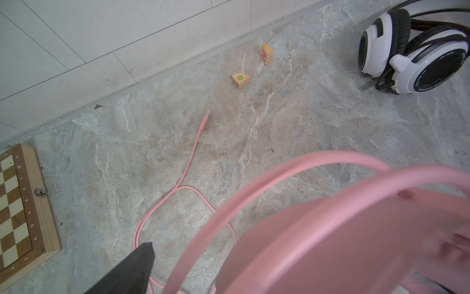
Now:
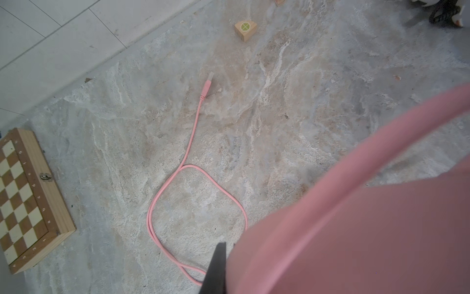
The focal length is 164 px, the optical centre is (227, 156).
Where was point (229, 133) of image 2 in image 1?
[223, 161]
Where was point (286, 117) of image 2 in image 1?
[272, 150]
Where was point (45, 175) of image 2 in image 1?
[39, 191]
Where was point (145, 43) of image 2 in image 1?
[155, 81]
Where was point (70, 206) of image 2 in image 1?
[60, 223]
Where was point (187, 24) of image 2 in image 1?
[192, 71]
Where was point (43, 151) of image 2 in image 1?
[41, 168]
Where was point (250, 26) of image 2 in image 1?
[244, 77]
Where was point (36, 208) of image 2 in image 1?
[24, 224]
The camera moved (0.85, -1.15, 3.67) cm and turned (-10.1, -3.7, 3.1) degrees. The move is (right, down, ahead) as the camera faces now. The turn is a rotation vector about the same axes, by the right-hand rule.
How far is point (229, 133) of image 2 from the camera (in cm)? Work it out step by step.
Match in image 1: (223, 161)
Lens distortion: small
Corrected for the turn = (223, 161) rotated by (10.1, 3.7, -3.1) degrees = (233, 132)
Parallax in x = 233 - 229 = 4 px, too small to triangulate
Depth ~ 29.5 cm
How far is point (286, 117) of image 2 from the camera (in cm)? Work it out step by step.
Match in image 1: (272, 150)
Lens distortion: small
Corrected for the turn = (272, 150) rotated by (10.1, 3.7, -3.1) degrees = (284, 117)
Parallax in x = 284 - 286 = -2 px, too small to triangulate
Depth ~ 28.1 cm
